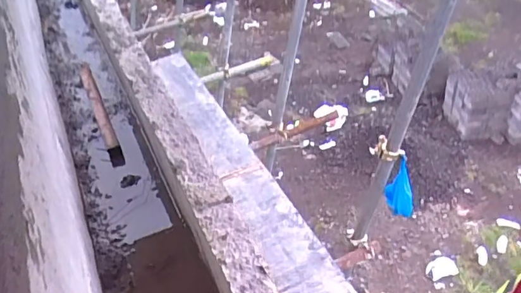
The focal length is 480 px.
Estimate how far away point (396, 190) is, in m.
1.660
